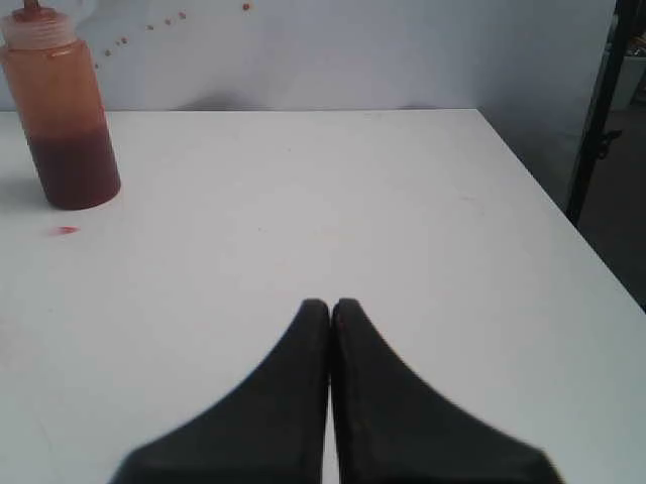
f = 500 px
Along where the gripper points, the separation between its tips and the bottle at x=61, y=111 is 30.5cm.
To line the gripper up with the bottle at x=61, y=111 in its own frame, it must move 1.6cm up.
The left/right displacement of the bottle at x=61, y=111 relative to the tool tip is 20.5cm left.
